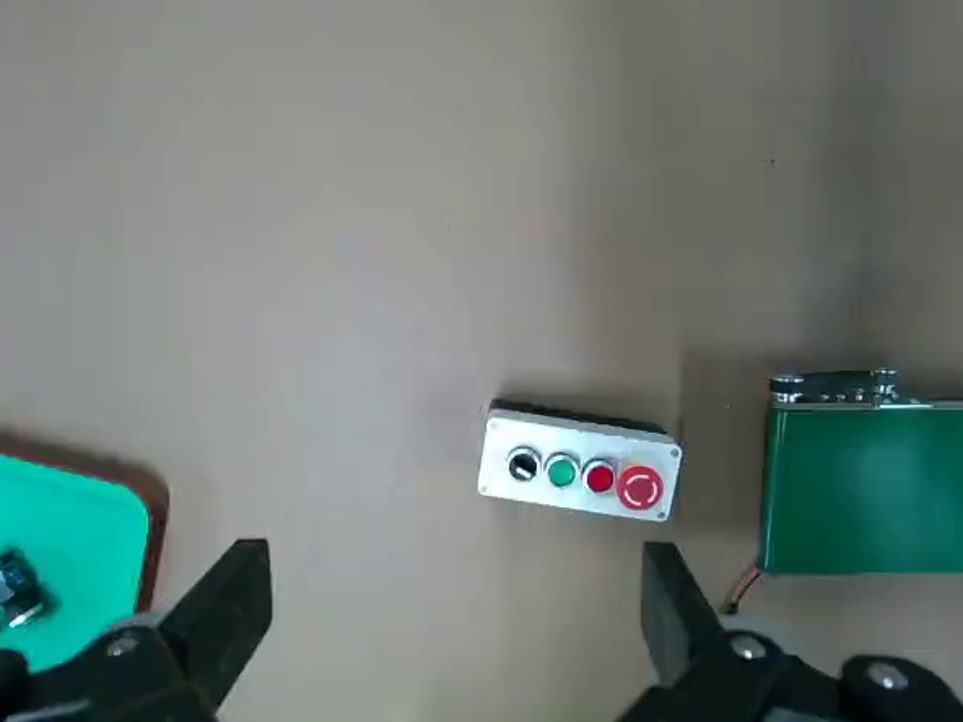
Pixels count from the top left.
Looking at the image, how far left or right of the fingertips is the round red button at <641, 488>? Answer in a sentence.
It's 12.6 centimeters to the right.

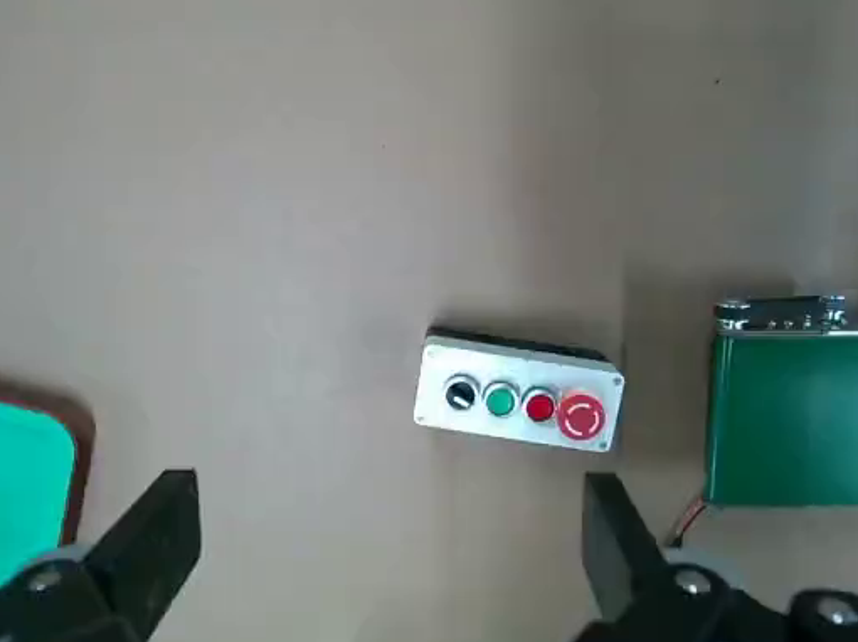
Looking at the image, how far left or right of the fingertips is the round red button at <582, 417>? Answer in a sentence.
It's 12.6 centimeters to the right.

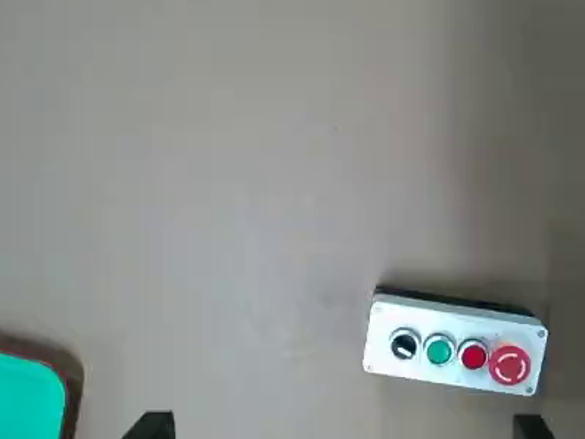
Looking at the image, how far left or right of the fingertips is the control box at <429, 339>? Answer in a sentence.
It's 5.0 centimeters to the right.

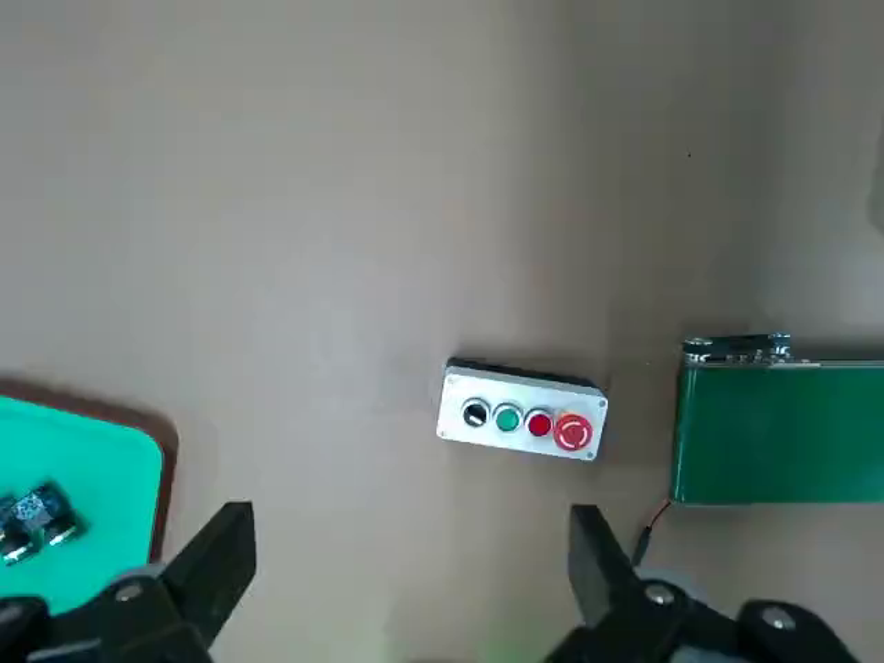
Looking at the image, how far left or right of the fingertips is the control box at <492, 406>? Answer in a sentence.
It's 5.1 centimeters to the right.

